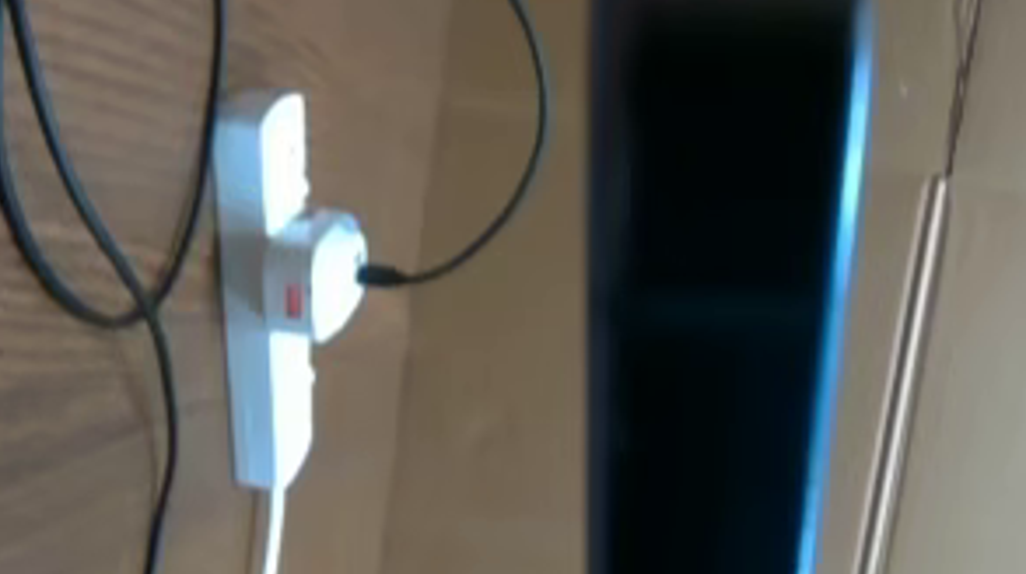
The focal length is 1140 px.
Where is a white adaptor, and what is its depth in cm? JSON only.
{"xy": [288, 246], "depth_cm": 51.9}
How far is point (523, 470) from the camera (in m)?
1.015
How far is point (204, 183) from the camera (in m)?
0.491
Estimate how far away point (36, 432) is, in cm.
39.0
